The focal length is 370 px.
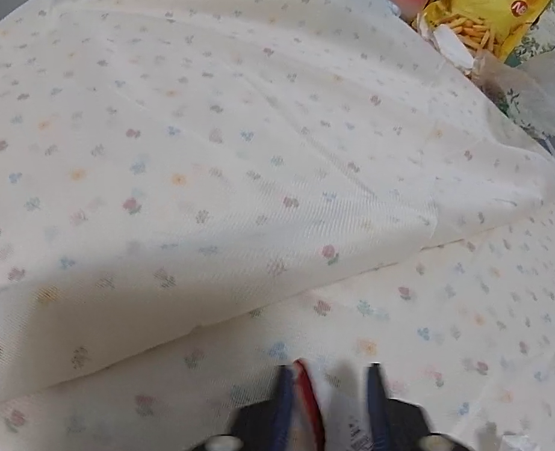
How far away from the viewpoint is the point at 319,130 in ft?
0.761

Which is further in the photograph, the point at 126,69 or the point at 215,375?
the point at 126,69

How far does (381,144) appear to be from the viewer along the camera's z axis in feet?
0.809

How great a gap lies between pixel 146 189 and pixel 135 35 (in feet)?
0.557

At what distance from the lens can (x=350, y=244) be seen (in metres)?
0.150

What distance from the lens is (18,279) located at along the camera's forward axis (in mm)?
113

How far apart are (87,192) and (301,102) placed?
0.156 metres

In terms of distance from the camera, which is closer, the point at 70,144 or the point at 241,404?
the point at 241,404

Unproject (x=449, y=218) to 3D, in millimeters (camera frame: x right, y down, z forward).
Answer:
(94, -6, 189)

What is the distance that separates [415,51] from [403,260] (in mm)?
297

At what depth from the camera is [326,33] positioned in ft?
1.093

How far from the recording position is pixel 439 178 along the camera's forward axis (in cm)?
23.7

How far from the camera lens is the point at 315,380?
128 millimetres

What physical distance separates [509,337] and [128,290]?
0.197 meters

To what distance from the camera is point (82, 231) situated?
0.134 meters

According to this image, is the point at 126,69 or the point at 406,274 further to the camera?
the point at 126,69

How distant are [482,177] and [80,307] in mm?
281

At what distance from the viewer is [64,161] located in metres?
0.154

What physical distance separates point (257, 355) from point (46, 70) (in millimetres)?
221

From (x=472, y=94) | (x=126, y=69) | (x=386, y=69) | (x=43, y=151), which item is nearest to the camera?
(x=43, y=151)

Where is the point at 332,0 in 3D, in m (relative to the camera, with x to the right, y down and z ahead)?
(0.045, -0.224, 0.314)

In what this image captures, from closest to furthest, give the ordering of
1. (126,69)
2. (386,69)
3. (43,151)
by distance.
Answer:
(43,151) → (126,69) → (386,69)

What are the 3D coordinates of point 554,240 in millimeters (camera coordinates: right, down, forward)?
(257, 5, 278)
